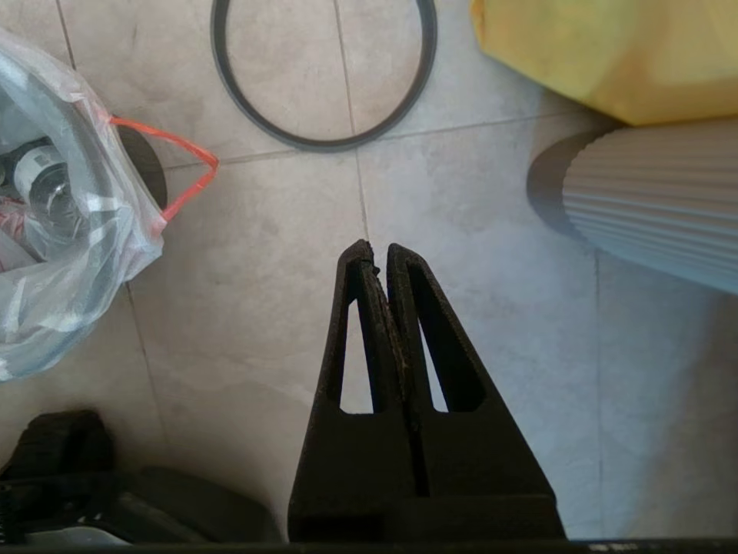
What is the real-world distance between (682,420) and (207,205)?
0.75m

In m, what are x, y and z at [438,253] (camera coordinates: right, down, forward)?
(0.088, -0.030, 0.649)

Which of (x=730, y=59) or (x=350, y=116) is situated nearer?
(x=730, y=59)

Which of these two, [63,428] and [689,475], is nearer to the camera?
[63,428]

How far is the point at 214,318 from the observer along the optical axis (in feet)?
2.05

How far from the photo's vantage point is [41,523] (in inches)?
15.62

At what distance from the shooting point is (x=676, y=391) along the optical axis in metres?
0.75

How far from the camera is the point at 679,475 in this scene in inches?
30.69

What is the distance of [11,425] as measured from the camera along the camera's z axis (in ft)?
2.03

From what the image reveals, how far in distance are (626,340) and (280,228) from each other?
508 millimetres

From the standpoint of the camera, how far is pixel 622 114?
19.61 inches

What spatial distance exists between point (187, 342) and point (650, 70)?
572mm

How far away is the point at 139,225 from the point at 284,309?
0.30 m

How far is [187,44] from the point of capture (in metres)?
0.55

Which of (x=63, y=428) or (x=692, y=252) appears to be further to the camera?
(x=63, y=428)

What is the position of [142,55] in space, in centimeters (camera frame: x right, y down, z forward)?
(-25.5, -25.0, 54.5)

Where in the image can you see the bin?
(147, 165)

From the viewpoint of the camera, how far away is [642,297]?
70.6 cm
